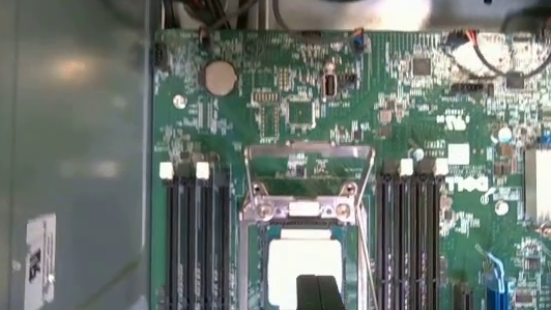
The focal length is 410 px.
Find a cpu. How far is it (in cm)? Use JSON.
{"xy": [297, 260], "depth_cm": 23.7}
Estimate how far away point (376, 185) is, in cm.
24.5
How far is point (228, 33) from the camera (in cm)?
24.8
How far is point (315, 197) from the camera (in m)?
0.243
